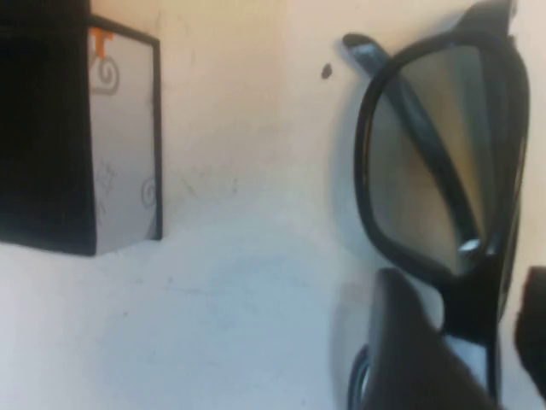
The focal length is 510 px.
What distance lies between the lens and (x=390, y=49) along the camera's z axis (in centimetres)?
14.8

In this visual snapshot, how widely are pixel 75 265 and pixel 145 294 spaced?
3.0 cm

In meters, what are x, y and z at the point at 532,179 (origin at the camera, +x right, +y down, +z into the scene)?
(0.073, -0.008, 0.141)

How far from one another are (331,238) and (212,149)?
0.159 feet

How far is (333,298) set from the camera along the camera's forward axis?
16.3 centimetres

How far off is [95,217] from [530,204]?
12.0 centimetres

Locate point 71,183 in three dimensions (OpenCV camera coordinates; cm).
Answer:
(-5.4, -0.8, 14.3)

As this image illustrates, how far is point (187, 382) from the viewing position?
18.4 cm

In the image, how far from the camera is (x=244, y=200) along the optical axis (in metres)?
0.17

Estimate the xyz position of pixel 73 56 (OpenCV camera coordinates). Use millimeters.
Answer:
(-50, -40, 135)

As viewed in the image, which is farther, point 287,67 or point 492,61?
point 287,67

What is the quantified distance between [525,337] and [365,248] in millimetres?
53

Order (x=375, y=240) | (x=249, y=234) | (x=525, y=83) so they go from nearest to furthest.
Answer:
(x=525, y=83)
(x=375, y=240)
(x=249, y=234)

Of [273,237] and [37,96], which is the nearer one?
[37,96]

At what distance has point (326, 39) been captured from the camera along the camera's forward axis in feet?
0.50

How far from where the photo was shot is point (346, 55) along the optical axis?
0.497 ft

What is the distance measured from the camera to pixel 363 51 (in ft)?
0.49

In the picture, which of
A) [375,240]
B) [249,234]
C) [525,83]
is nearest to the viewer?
[525,83]

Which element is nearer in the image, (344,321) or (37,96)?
(37,96)

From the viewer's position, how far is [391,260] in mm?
145

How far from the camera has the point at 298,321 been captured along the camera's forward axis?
16.8cm

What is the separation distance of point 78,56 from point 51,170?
0.03m

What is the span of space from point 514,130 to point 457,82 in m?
0.02
